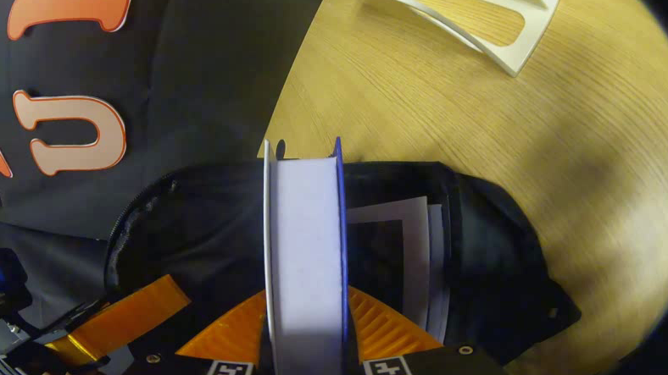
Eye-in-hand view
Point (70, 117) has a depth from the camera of thirty-seven centimetres.
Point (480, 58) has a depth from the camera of twenty centimetres.
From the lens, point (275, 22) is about forty-six centimetres away.
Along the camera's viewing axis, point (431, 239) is twenty-one centimetres out.
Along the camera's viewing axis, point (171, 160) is sixty-five centimetres out.
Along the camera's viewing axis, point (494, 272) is seventeen centimetres out.
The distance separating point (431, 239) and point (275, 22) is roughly fifty-five centimetres.
